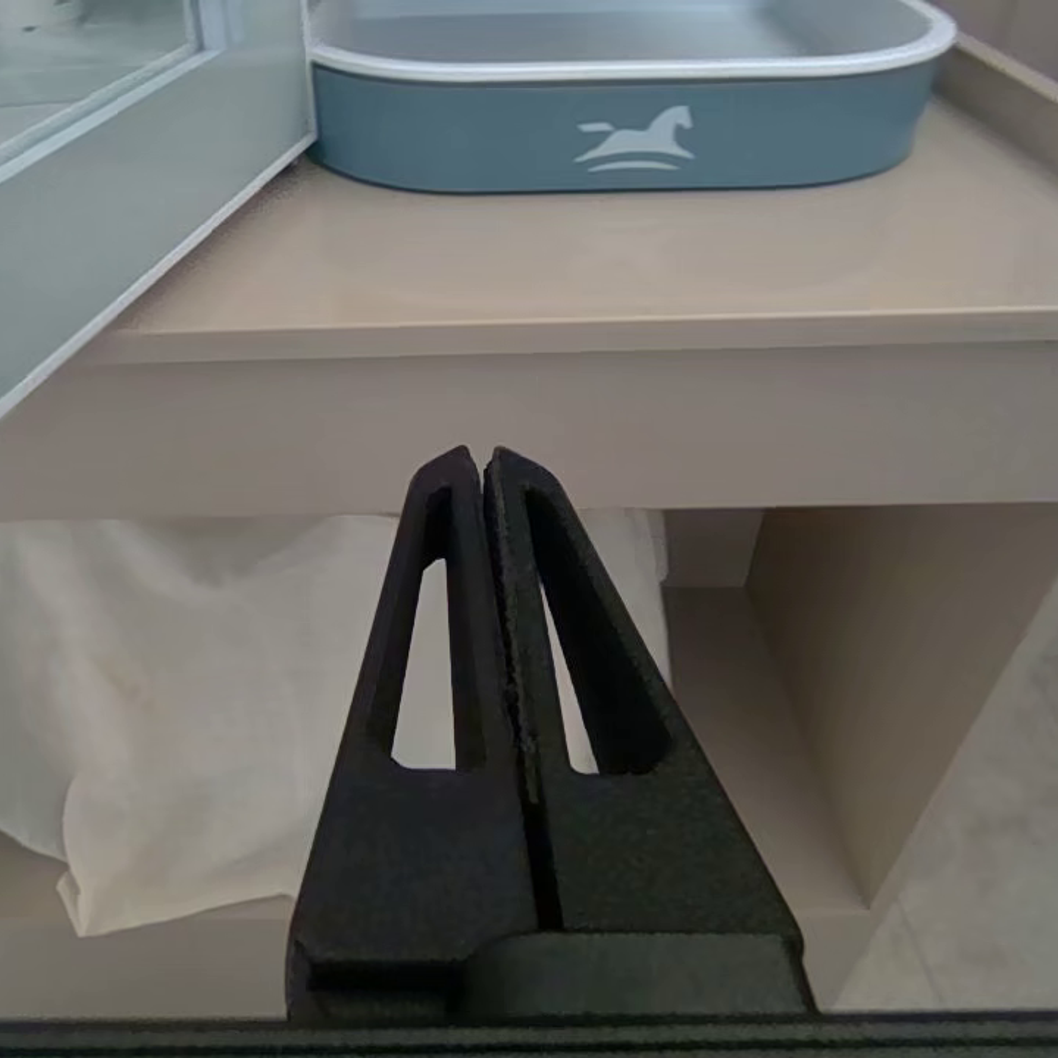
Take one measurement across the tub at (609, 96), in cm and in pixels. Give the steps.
Physical size ≈ 30.1 cm
Opposite edges: (316, 96), (929, 96)
Size in pixels = 929 - 316 = 613 px
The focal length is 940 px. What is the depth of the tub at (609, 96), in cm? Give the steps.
Distance from the camera = focal length · physical size / size in pixels = 940 · 30.1 / 613 = 46.2 cm
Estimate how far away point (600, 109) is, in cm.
43.8
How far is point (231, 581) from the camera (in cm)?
61.2
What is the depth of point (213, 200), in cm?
39.6
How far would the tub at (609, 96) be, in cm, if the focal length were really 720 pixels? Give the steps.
Distance from the camera = focal length · physical size / size in pixels = 720 · 30.1 / 613 = 35.4 cm
